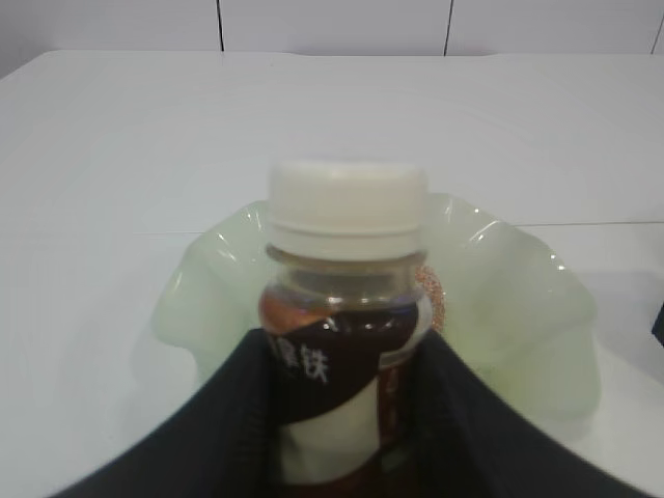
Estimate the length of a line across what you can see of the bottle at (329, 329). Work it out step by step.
True size ≈ 3.4 cm
Endpoints: (266, 329), (427, 329)
Size in the image = 427 − 266 = 161 px
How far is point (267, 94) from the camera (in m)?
0.716
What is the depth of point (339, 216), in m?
0.097
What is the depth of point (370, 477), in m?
0.102
